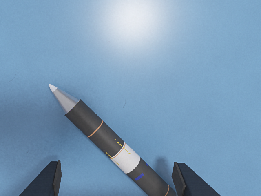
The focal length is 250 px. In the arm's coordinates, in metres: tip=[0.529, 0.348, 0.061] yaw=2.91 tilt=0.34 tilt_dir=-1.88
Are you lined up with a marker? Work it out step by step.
Marker: at (112, 145)
Where the gripper would land: (115, 161)
Offset right in the picture ≈ -0.002 m
Offset up in the picture ≈ 0.011 m
Picture right, in the arm's axes = (cos(yaw), sin(yaw)) = (cos(2.91), sin(2.91)) = (-0.973, 0.230)
Picture up, in the arm's axes = (-sin(yaw), cos(yaw)) = (-0.230, -0.973)
Move = offset right × picture right + offset up × picture up = -0.002 × (-0.973, 0.230) + 0.011 × (-0.230, -0.973) = (-0.001, -0.011) m
Goal = tip + move = (0.529, 0.348) + (-0.001, -0.011) = (0.528, 0.337) m
Distance to move = √((-0.001)² + (-0.011)²) = 0.011 m
Lined up (within 0.02 m)? 0.011 < 0.02, so yes
